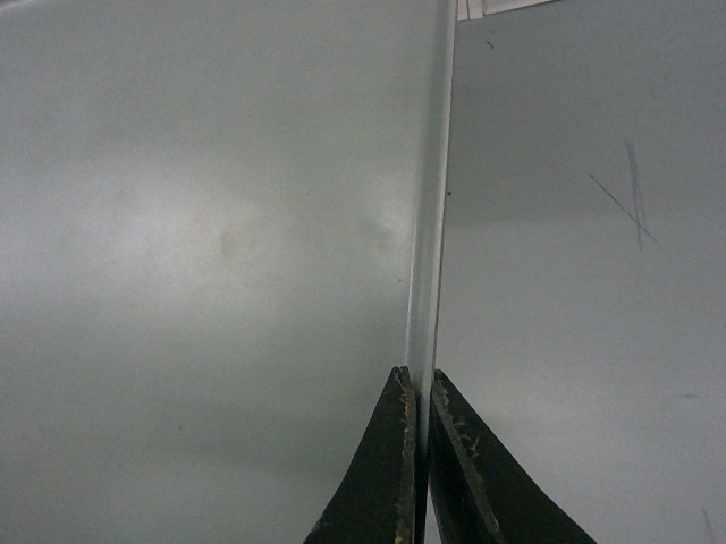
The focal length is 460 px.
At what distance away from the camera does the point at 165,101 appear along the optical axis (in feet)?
0.483

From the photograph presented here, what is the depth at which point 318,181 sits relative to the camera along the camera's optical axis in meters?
0.125

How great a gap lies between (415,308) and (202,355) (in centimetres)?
5.8

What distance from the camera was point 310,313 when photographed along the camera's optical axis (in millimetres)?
115

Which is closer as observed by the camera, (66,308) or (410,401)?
(410,401)

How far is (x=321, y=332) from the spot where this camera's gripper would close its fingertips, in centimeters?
2.7

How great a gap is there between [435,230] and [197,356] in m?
0.070

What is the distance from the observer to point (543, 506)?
6.4 cm

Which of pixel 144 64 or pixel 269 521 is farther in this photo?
pixel 144 64

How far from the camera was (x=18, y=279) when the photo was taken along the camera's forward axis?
0.481 feet

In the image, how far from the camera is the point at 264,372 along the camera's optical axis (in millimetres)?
115

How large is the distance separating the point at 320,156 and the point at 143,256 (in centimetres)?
5.9

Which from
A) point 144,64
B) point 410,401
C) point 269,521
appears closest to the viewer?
point 410,401

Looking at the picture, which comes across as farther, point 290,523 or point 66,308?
point 66,308

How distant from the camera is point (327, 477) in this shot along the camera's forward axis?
0.104 metres

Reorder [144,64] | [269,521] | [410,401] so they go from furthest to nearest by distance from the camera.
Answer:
1. [144,64]
2. [269,521]
3. [410,401]

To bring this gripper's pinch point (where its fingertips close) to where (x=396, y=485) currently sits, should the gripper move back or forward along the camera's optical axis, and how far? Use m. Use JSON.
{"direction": "back", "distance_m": 0.035}

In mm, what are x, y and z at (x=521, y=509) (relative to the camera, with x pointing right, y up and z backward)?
(20, -32, -63)

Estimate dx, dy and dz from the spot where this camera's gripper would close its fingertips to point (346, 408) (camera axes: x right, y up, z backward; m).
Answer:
(-0.015, -0.007, -0.006)

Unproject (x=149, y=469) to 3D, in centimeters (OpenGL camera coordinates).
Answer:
(-5.8, -4.9, -11.7)

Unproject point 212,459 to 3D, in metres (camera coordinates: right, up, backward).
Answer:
(-0.040, -0.045, -0.113)

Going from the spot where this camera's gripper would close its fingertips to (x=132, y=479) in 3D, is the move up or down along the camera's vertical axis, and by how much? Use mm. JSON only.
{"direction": "down", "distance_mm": 29}

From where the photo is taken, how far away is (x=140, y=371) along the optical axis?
12.4 centimetres

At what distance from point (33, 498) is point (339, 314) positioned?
102 mm

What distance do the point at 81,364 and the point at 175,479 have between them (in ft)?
0.150

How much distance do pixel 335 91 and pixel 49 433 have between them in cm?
12.7

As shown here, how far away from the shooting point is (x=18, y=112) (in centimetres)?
16.8
